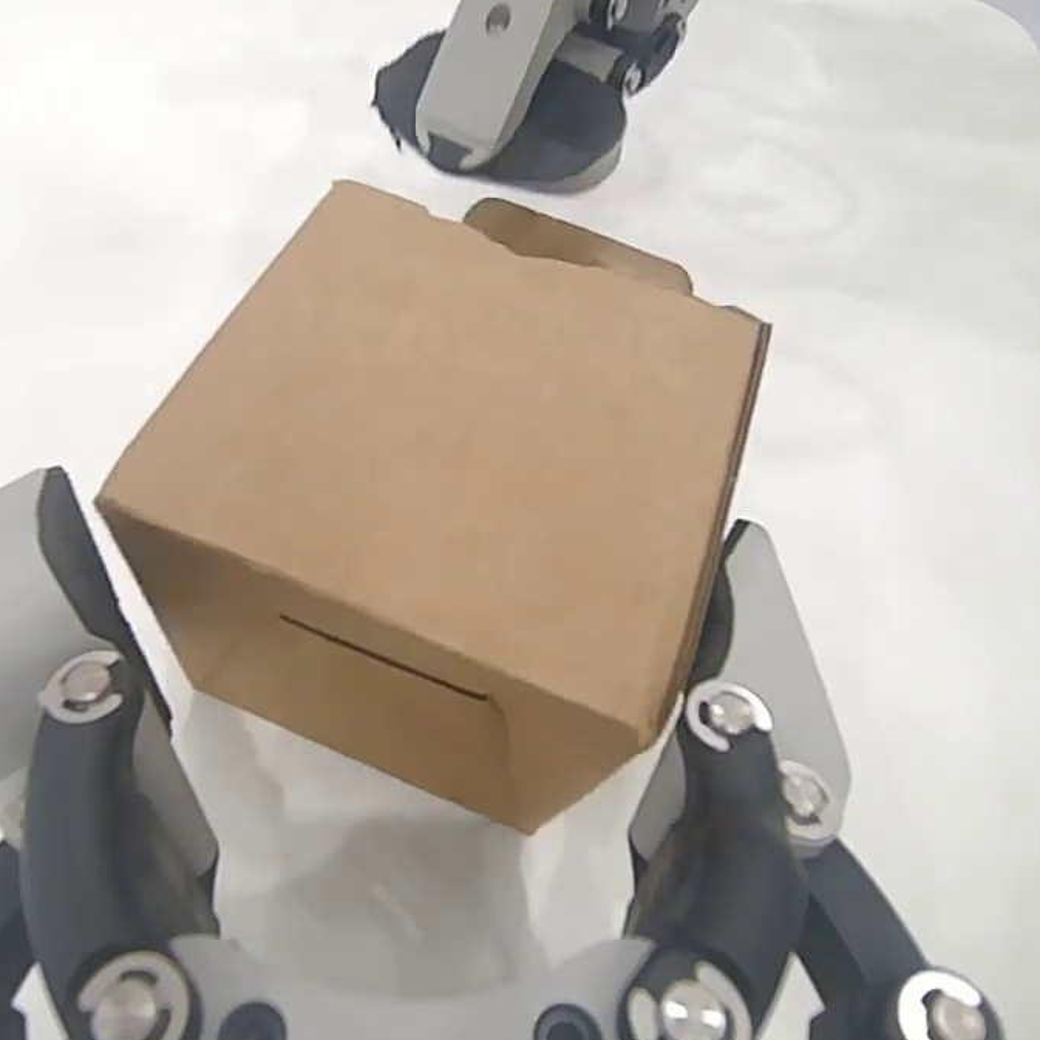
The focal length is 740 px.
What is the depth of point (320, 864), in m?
0.15
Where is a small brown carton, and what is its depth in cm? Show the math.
Position in the image: (435, 464)
Edges: (188, 369), (708, 599)
Size in pixels = √((708 - 188)² + (599 - 369)²) = 569 px
Physical size ≈ 8.0 cm
Distance from the camera = focal length × physical size / size in pixels = 740 × 8.0 / 569 = 10.4 cm
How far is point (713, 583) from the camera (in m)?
0.11
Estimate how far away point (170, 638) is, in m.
0.13
